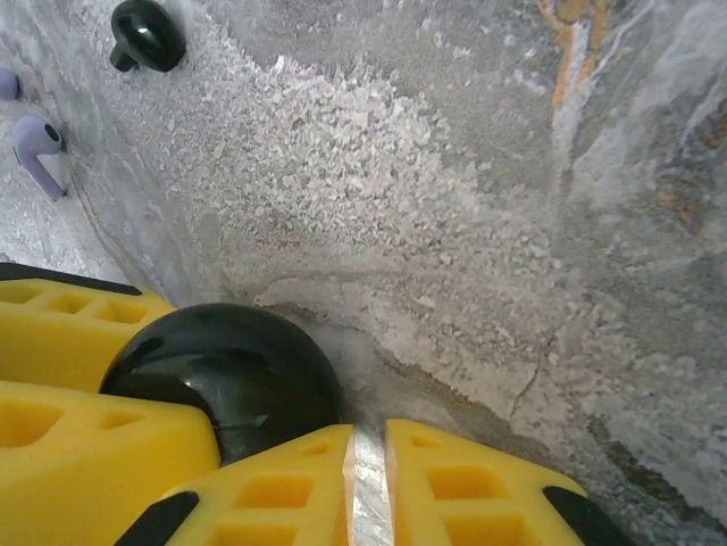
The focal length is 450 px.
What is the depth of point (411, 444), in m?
0.08
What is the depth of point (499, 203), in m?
0.07
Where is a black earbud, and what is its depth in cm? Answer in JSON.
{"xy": [150, 40], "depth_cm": 10.7}
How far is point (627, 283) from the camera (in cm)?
6.1
